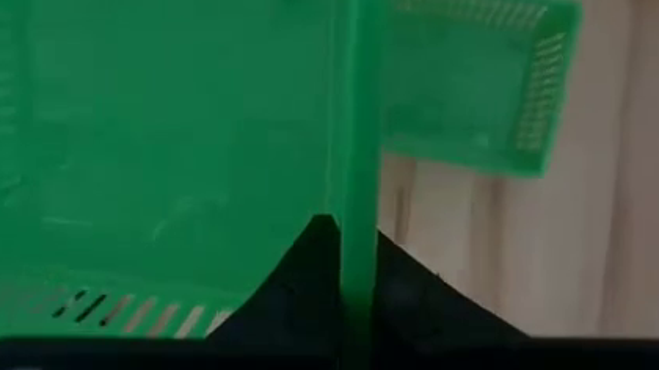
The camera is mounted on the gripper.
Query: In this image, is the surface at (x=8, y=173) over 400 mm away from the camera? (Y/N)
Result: N.
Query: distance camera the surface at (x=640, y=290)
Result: 360 mm, roughly.
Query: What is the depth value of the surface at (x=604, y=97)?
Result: Around 355 mm.
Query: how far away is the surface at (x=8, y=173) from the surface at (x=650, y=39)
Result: Looks like 395 mm.
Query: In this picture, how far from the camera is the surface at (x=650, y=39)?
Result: I'd say 348 mm.
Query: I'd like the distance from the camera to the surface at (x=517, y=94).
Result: Its depth is about 359 mm.
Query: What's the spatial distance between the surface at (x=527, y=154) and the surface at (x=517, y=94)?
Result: About 55 mm, straight-line.
